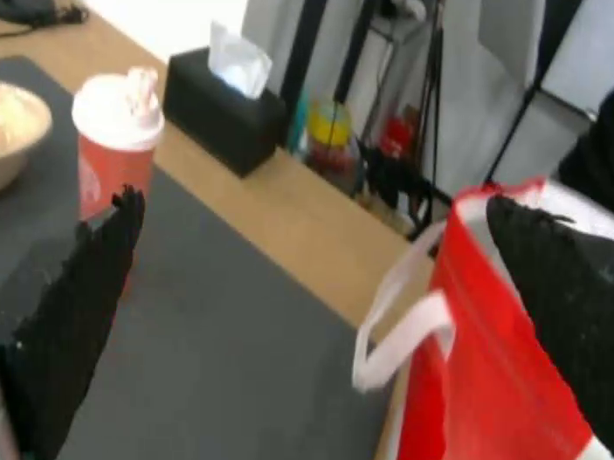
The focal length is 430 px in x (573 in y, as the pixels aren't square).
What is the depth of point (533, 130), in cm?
239.9
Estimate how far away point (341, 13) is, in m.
1.255
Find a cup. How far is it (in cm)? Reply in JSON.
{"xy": [116, 111], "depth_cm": 40.7}
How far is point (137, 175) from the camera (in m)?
0.432
